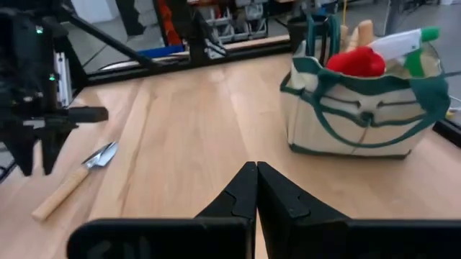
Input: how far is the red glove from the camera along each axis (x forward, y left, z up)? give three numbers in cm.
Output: [25.5, -13.9, 7.6]
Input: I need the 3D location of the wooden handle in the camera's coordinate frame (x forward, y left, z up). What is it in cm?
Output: [29.0, -16.8, 12.3]
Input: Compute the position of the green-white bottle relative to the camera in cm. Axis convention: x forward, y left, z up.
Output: [26.9, -20.1, 10.2]
